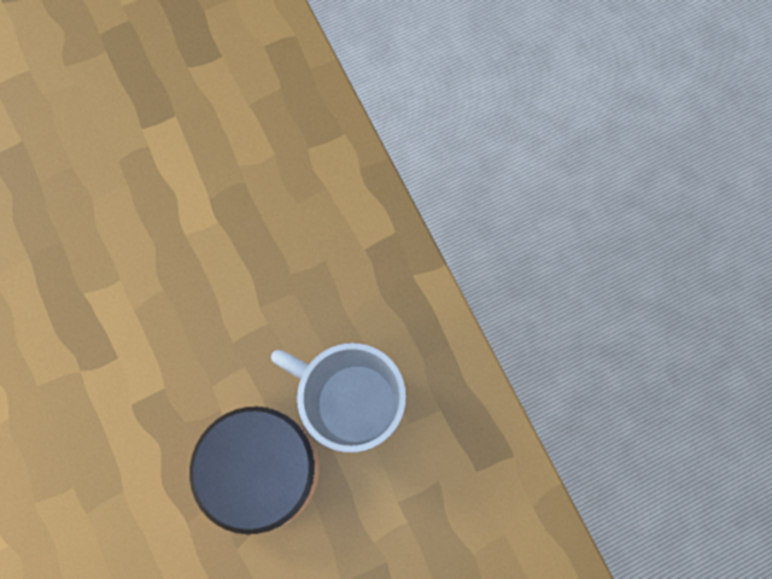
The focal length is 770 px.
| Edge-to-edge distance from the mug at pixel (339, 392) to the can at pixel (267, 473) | 0.6 cm |
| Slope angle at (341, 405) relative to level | 0 degrees |
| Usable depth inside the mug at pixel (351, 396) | 5.6 cm |
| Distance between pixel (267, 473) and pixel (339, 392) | 8.0 cm |
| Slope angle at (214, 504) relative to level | 1 degree |
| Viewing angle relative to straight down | 13 degrees |
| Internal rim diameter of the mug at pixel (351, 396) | 6.3 cm |
